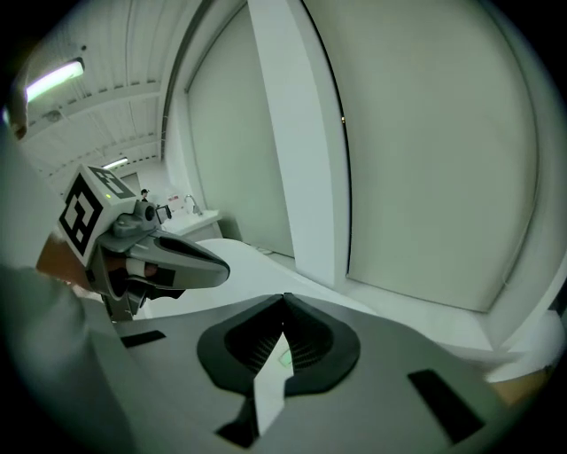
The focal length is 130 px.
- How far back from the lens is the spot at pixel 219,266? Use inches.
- 5.8 inches
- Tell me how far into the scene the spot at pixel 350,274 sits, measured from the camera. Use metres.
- 0.650 metres
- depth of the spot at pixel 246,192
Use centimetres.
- 100.5 centimetres
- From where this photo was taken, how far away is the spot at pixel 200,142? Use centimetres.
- 123.2 centimetres
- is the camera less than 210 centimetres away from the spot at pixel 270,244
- yep
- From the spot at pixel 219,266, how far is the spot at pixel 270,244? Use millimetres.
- 922 millimetres
